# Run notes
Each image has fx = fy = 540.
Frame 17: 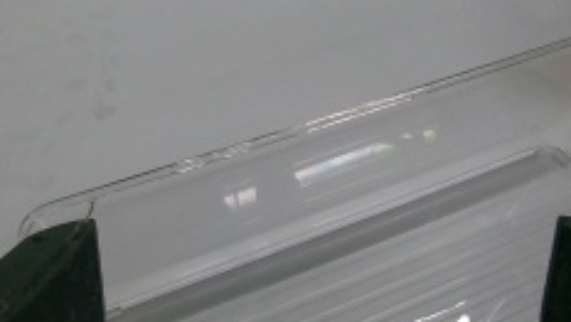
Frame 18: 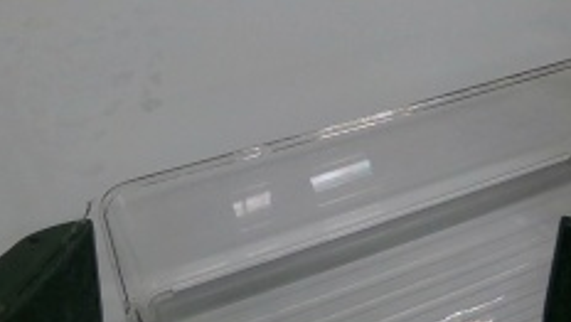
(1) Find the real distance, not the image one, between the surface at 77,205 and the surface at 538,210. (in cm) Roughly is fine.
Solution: 23 centimeters
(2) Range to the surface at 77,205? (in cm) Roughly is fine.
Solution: 26 centimeters
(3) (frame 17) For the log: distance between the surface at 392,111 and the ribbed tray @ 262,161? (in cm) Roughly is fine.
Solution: 8 centimeters
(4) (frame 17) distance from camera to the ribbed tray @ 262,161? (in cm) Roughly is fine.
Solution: 28 centimeters
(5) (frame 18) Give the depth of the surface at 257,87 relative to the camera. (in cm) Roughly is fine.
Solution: 33 centimeters
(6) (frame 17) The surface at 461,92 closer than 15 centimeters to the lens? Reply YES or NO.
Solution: NO
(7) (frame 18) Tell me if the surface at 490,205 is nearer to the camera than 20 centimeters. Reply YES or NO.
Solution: NO
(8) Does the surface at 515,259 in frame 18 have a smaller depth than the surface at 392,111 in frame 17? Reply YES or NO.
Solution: YES
